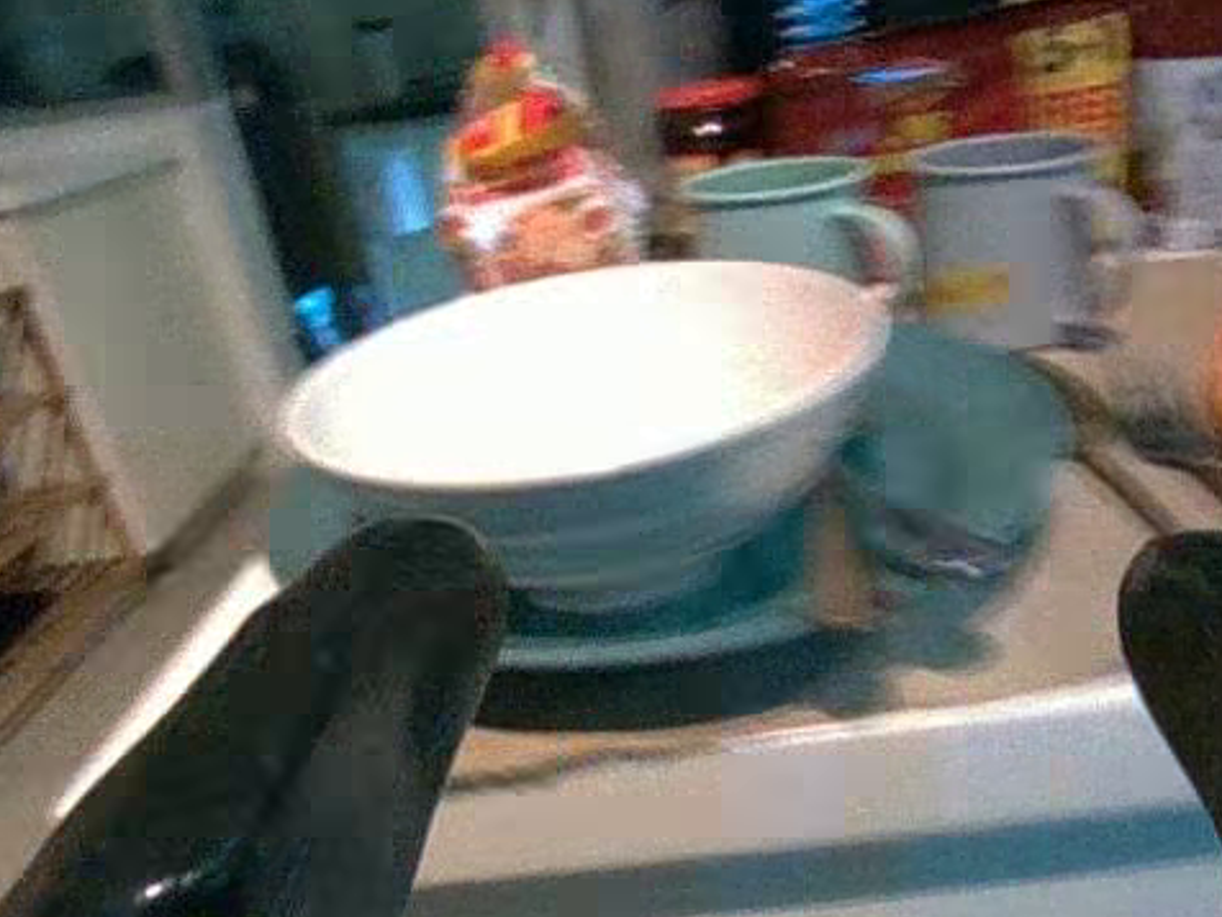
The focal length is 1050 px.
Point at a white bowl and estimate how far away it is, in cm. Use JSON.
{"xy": [622, 417], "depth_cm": 32.0}
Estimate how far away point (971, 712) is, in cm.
23.9
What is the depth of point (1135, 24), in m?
0.51
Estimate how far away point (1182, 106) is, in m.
0.51
